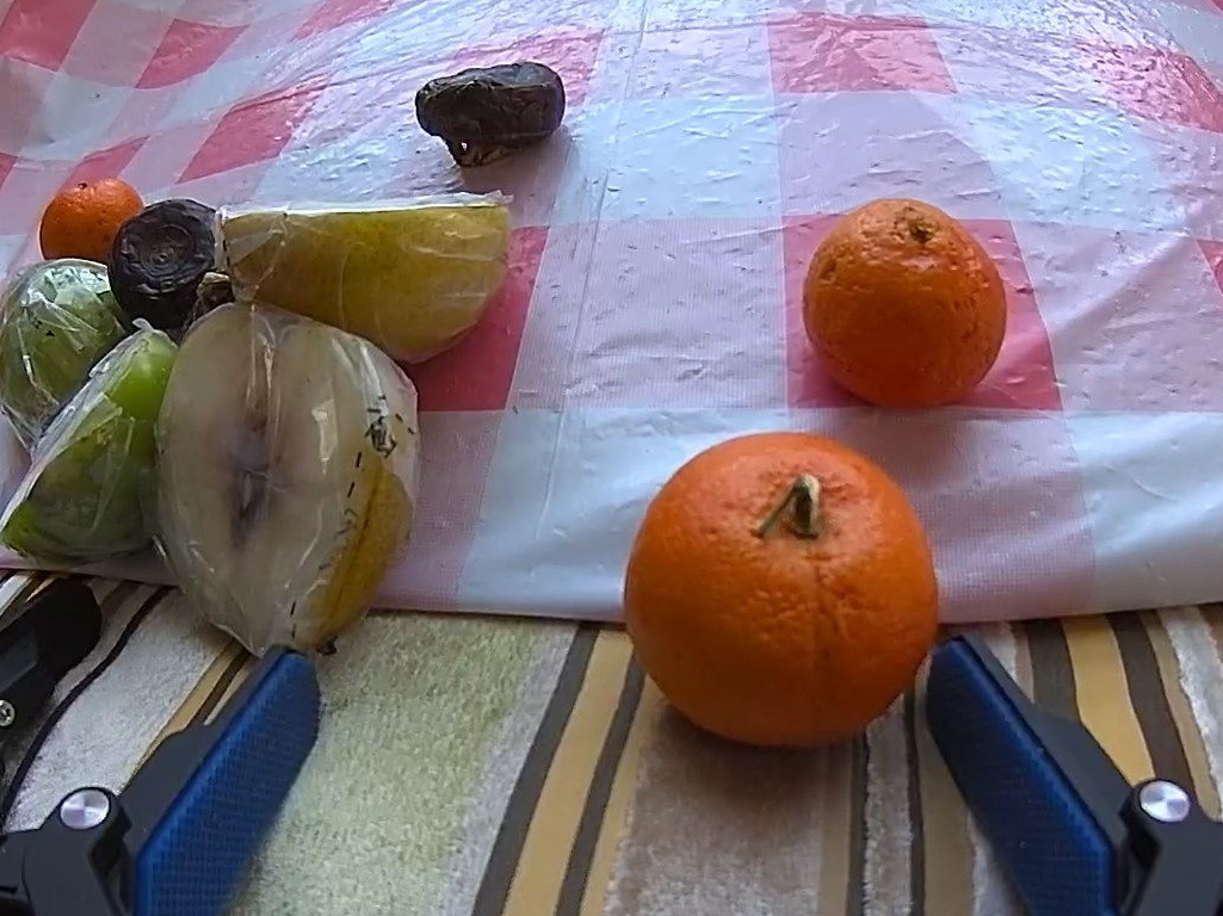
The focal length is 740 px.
The green fruit seen at (87, 497) is where the orange seen at (783, 595) has to end up. Which way does it move, left or right? Answer: left
I'm curious, is the orange seen at (783, 595) wider than 60 millimetres? True or false? Answer: false
Toward the orange seen at (783, 595): does the green fruit seen at (87, 497) go closer to the camera or farther from the camera? Answer: closer
